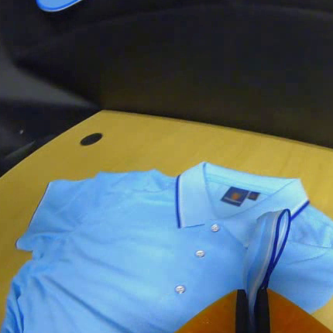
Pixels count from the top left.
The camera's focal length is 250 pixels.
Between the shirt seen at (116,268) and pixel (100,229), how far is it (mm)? 69
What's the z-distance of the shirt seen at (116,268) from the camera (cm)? 24.1
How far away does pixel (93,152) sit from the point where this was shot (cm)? 47.9
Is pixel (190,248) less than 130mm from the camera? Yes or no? no
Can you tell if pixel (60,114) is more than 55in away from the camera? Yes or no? no
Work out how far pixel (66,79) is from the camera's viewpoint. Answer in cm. 52.8
